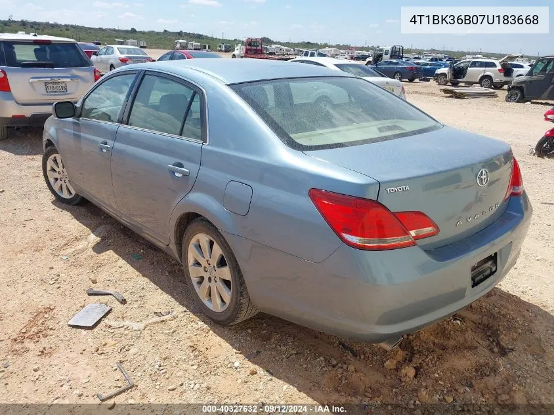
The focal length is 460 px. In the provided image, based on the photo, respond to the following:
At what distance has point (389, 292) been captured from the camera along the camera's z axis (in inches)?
85.9

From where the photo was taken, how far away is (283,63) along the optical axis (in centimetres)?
363

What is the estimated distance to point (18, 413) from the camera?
8.10 ft

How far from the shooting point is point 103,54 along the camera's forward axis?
70.8 ft

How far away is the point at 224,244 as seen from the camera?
282 cm

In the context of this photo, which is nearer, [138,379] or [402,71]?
[138,379]

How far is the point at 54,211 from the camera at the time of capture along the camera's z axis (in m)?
5.26

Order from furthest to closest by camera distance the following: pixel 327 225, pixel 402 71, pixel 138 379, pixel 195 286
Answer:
1. pixel 402 71
2. pixel 195 286
3. pixel 138 379
4. pixel 327 225

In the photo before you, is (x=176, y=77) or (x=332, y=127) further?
(x=176, y=77)

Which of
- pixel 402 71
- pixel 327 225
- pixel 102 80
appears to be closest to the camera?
pixel 327 225

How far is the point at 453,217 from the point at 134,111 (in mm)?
2595

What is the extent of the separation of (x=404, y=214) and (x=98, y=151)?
2.91 metres

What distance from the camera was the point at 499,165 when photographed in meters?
2.67

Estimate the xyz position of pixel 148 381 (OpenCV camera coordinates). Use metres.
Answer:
(-0.74, 1.01, 2.67)

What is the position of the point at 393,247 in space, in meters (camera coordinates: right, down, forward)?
(0.55, 0.19, 2.19)

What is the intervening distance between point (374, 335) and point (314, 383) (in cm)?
57

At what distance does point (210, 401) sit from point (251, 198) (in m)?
1.13

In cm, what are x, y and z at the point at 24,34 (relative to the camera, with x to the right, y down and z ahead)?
(-472, -324, 867)

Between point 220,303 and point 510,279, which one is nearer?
point 220,303

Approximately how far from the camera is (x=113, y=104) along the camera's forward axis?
402cm

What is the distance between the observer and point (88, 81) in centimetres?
844

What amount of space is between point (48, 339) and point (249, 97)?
80.9 inches

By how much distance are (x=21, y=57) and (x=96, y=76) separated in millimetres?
1260
